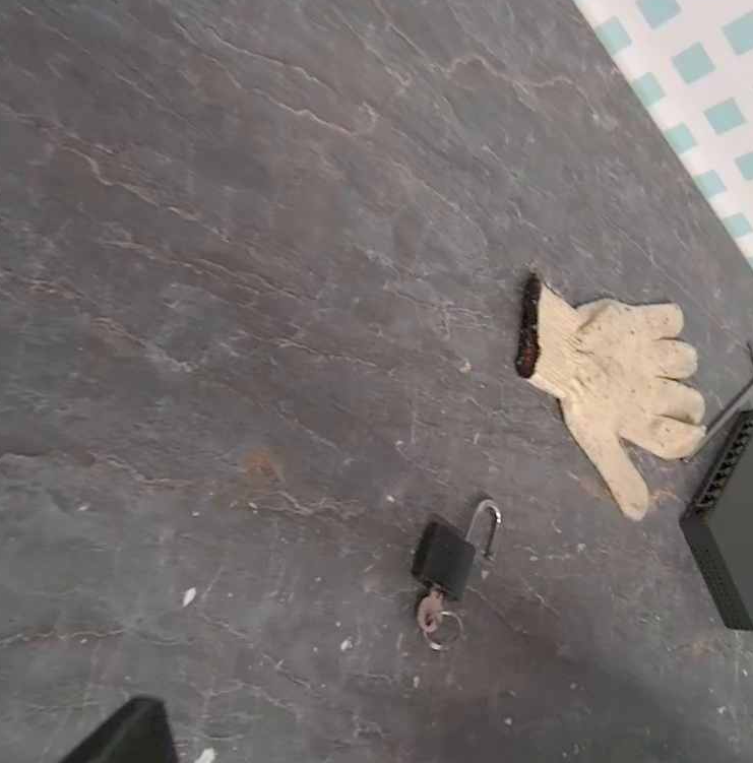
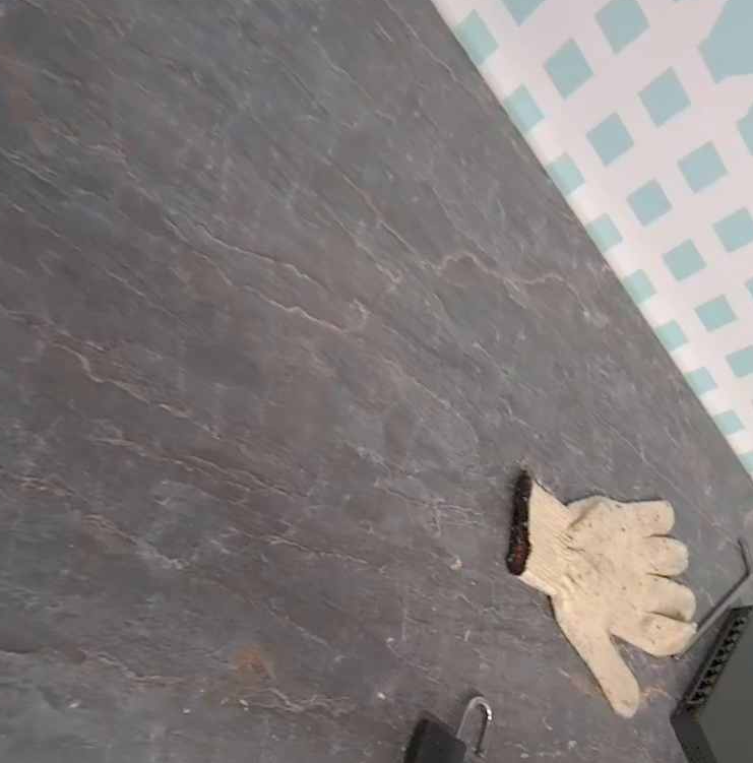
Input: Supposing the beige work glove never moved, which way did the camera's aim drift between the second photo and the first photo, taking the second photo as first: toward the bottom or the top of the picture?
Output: the bottom
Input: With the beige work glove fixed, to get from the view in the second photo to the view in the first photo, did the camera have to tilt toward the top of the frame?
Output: no
